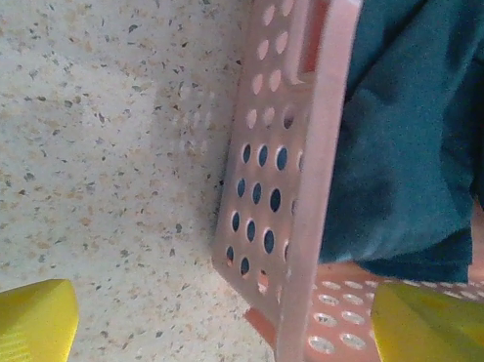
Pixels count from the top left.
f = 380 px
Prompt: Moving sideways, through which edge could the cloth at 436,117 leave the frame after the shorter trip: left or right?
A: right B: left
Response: A

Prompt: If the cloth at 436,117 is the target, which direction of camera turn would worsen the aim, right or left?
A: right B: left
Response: B

